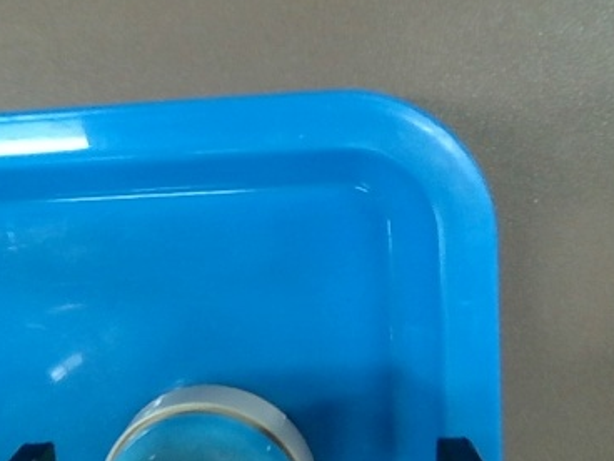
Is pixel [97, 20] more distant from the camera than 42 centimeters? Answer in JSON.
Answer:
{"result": false}
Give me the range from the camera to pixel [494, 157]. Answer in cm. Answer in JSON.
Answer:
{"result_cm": 18.4}
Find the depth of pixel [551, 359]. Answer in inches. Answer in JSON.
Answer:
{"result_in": 7.5}
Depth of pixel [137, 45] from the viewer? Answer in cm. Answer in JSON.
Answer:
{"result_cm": 18.7}
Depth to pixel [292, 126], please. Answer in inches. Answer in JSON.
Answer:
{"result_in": 6.0}
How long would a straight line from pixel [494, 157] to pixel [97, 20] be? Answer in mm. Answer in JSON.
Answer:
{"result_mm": 122}
